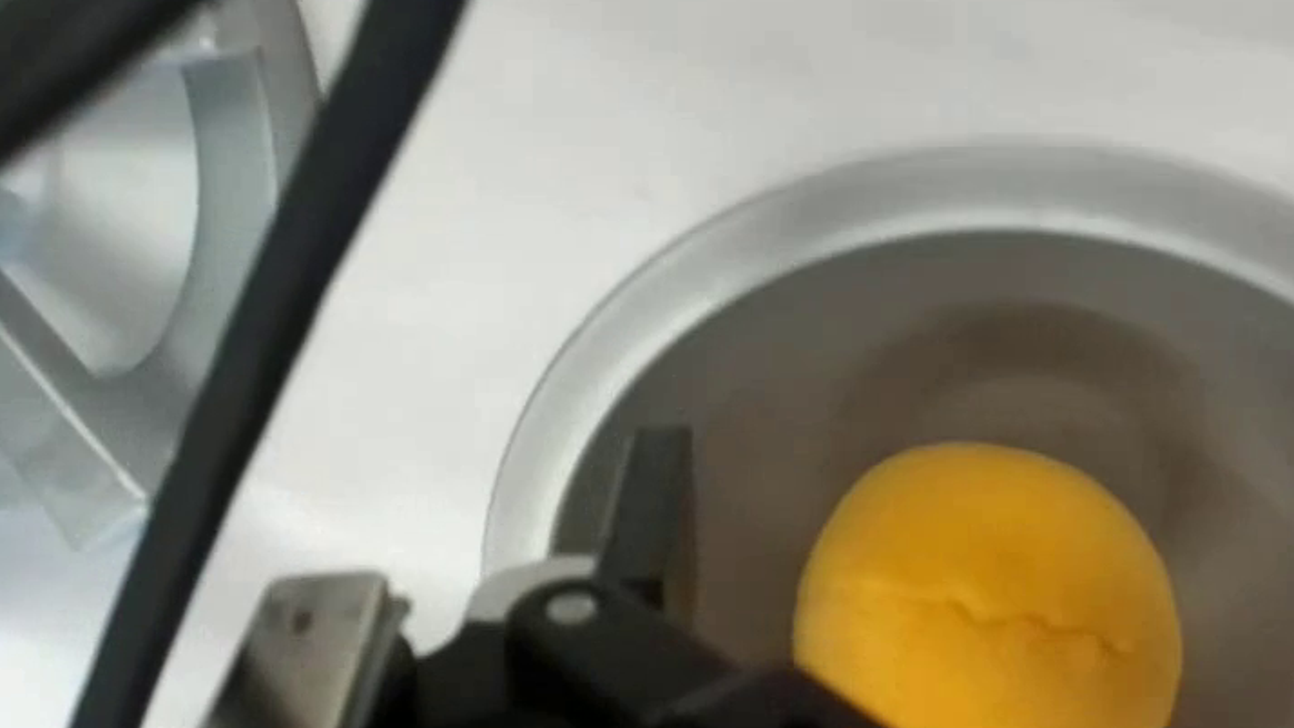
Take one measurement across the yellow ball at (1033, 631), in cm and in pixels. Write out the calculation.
True size: about 5.9 cm
Edge pixels: (839, 502), (1169, 722)
Apparent size = sqrt((1169 - 839)^2 + (722 - 502)^2) = 397 px
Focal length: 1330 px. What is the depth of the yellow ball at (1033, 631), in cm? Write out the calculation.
Distance from the camera = focal length * true size / apparent size = 1330 * 5.9 / 397 = 19.8 cm
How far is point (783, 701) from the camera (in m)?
0.095
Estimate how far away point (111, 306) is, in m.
0.203
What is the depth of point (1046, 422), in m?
0.199
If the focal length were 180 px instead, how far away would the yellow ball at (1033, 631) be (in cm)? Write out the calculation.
Distance from the camera = focal length * true size / apparent size = 180 * 5.9 / 397 = 2.7 cm
